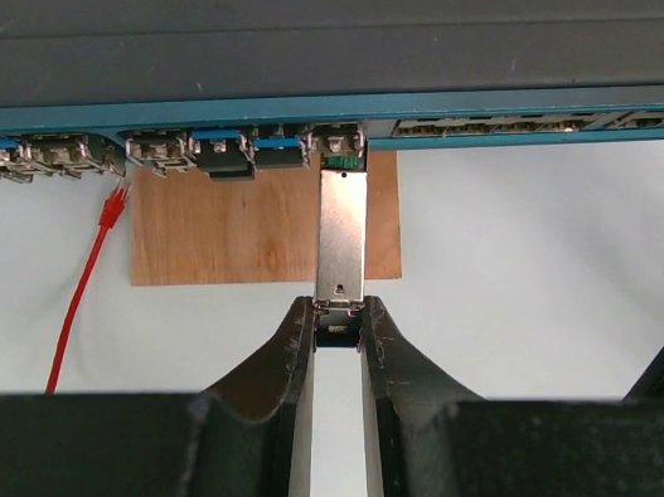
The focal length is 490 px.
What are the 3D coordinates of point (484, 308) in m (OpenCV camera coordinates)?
(0.132, 0.052, 0.422)

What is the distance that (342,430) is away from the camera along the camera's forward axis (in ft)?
1.335

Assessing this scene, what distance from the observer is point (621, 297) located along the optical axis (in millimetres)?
431

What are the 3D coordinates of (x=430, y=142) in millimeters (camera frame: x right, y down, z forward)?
(31, -33, 152)

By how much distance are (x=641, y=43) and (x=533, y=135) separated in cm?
4.0

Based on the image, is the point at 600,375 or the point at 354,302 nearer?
the point at 354,302

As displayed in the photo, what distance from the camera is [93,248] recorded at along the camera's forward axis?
40.2cm

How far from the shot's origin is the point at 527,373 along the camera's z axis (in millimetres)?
420

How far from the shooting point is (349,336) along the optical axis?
141 mm

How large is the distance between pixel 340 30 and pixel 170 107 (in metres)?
0.043

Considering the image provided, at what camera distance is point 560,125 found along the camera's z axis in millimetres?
142

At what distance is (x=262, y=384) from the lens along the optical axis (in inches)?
3.23

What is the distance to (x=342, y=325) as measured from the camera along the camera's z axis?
14.1cm

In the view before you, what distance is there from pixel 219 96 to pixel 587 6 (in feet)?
0.291

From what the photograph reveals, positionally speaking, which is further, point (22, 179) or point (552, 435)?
point (22, 179)

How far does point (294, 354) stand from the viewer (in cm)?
9.7

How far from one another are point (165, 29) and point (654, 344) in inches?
18.70

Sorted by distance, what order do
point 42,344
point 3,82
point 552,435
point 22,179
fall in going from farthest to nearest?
point 42,344, point 22,179, point 3,82, point 552,435

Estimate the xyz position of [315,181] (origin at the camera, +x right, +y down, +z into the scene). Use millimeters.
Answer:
(-13, -56, 411)

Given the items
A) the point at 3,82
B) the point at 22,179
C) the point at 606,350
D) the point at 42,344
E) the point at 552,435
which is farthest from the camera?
the point at 606,350

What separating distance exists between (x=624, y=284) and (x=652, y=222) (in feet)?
0.212

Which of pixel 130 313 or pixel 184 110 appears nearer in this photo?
pixel 184 110

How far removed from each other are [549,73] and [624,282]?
0.390 metres
